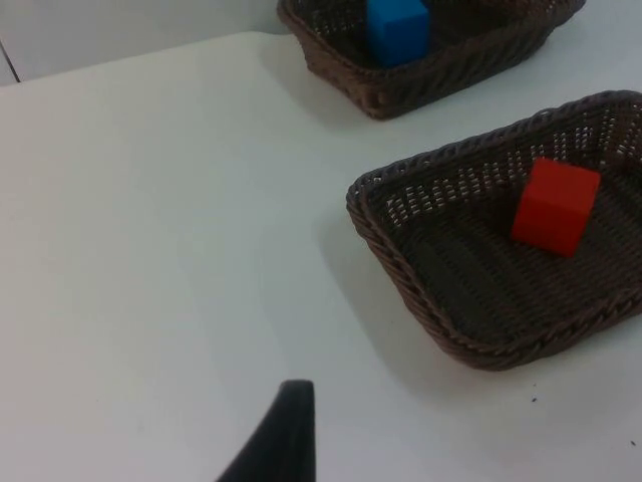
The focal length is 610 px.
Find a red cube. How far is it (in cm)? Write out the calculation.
Position in the image: (558, 200)
Edge pixels: (542, 248), (569, 164)
Size in the image = sqrt((569 - 542)^2 + (248 - 164)^2) = 88 px
Physical size ≈ 6.9 cm
Depth = focal length * physical size / size in the image = 610 * 6.9 / 88 = 47.8 cm
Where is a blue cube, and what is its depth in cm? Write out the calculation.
Position in the image: (397, 22)
Edge pixels: (367, 34), (427, 34)
Size in the image = 427 - 367 = 60 px
Physical size ≈ 6.3 cm
Depth = focal length * physical size / size in the image = 610 * 6.3 / 60 = 64.0 cm
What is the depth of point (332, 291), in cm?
49.3
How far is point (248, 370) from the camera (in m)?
0.45
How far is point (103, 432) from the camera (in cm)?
42.2
